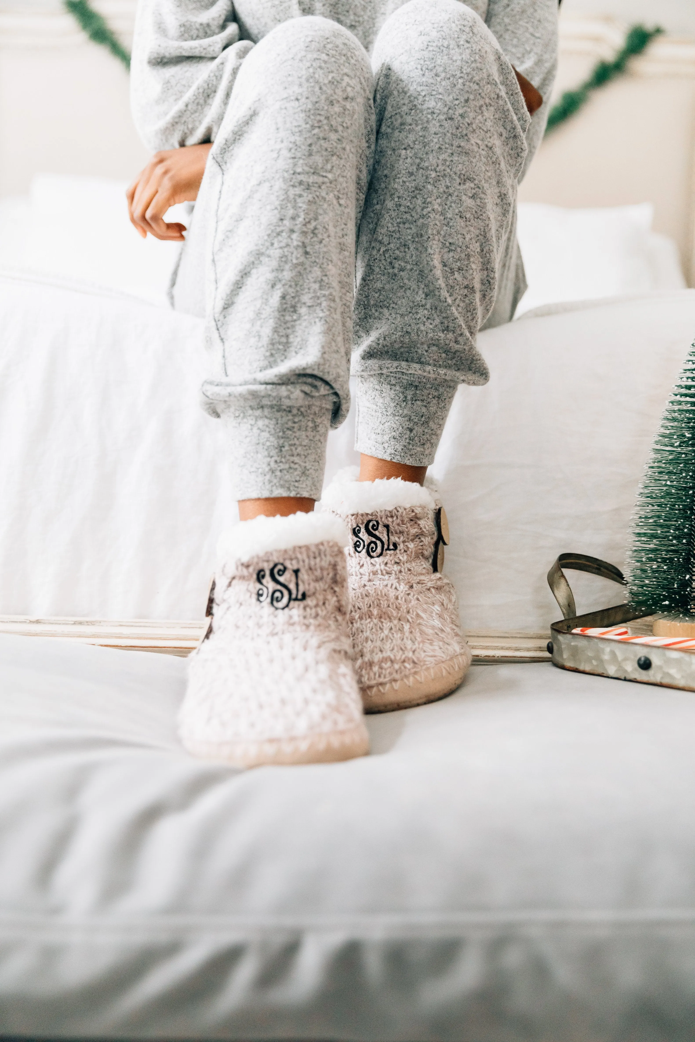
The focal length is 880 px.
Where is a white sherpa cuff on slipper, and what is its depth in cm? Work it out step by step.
Pixel: (277, 536)
Opposite edges: (217, 547), (343, 524)
Apparent span = sqrt((343 - 217)**2 + (547 - 524)**2) = 128 px
Physical span ~ 11.4 cm
Depth = focal length * physical span / apparent span = 880 * 11.4 / 128 = 78.4 cm
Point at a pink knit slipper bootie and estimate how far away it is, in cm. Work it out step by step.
Pixel: (276, 649)
Opposite edges: (264, 762), (291, 516)
Apparent span = sqrt((291 - 264)**2 + (762 - 516)**2) = 247 px
Physical span ~ 21.1 cm
Depth = focal length * physical span / apparent span = 880 * 21.1 / 247 = 75.2 cm
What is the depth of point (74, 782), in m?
0.612
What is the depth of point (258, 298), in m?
0.791
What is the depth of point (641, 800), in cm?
62.7
